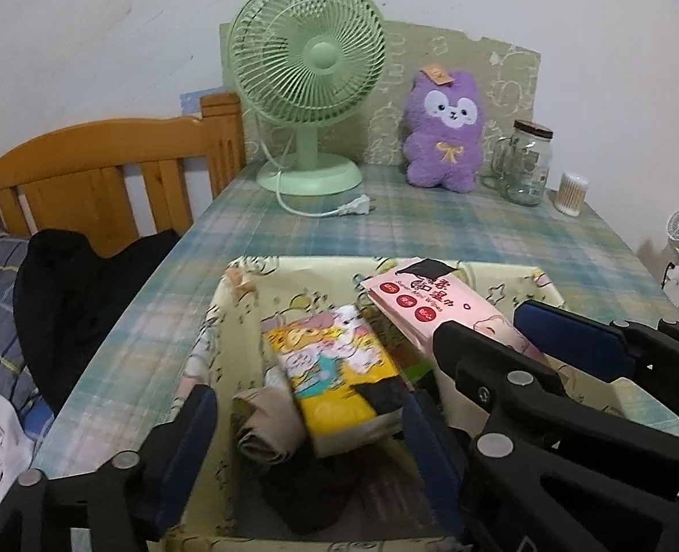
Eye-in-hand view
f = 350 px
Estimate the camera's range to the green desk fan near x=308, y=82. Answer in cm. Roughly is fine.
39
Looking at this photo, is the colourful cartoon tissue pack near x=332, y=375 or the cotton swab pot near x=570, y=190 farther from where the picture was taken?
cotton swab pot
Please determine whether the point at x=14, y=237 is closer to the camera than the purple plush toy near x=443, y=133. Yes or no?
No
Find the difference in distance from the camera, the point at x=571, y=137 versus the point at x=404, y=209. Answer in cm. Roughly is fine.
8
